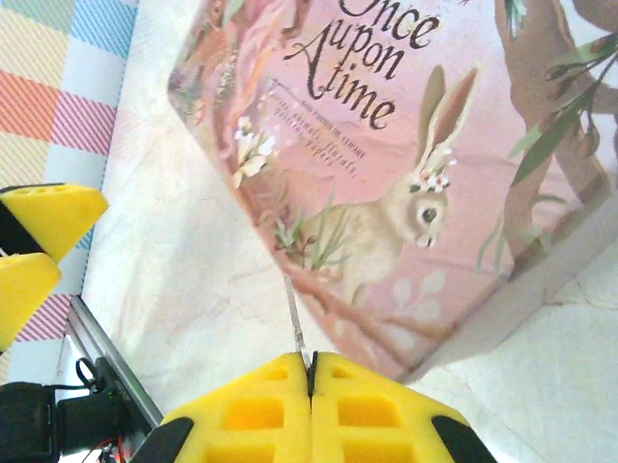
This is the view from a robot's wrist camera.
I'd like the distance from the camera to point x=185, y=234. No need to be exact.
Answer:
16 inches
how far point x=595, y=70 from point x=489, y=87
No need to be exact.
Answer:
1 inch
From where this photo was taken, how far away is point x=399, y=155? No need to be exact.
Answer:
5 inches
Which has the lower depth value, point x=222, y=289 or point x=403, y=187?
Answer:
point x=403, y=187
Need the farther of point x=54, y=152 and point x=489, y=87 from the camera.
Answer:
point x=54, y=152
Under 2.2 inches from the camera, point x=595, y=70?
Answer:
no
